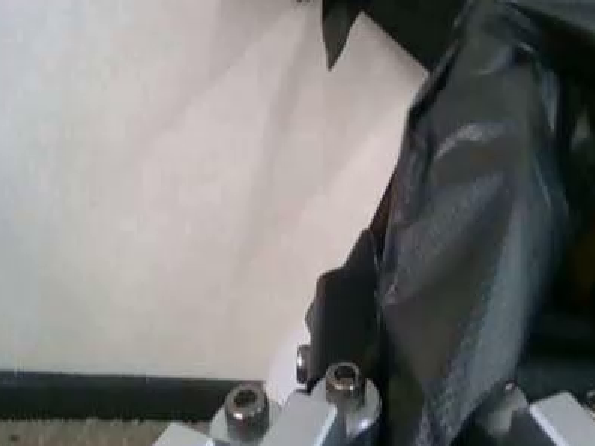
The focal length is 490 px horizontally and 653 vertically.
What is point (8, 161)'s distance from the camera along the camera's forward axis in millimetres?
390

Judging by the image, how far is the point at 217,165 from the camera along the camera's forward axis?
434 mm

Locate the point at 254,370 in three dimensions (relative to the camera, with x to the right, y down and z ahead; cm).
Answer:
(-4.9, 13.2, 58.5)

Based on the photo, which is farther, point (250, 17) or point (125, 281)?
point (125, 281)

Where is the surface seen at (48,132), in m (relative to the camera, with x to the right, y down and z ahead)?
(-0.184, -0.050, 0.386)

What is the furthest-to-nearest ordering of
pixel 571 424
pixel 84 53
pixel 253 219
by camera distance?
pixel 253 219, pixel 84 53, pixel 571 424

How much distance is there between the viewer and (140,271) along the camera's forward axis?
470 mm

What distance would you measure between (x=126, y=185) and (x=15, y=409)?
23.2 cm

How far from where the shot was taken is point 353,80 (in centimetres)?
42.3

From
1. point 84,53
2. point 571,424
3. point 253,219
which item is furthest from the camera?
point 253,219

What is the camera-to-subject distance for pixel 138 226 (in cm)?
44.6

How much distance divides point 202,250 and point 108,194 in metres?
0.092

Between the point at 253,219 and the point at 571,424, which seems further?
the point at 253,219

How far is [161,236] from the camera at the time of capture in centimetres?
45.6

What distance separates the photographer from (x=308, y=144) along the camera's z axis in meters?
0.446

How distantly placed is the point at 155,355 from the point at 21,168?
0.665 feet

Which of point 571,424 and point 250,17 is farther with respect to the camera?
point 250,17

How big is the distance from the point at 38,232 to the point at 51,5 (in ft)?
0.488

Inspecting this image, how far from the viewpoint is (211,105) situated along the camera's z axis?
405mm

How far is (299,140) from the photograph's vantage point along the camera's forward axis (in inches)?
17.36

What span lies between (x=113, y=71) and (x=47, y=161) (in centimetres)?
7.9

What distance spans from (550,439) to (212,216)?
408 millimetres

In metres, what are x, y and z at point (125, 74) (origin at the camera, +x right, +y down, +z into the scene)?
(-0.125, -0.081, 0.377)
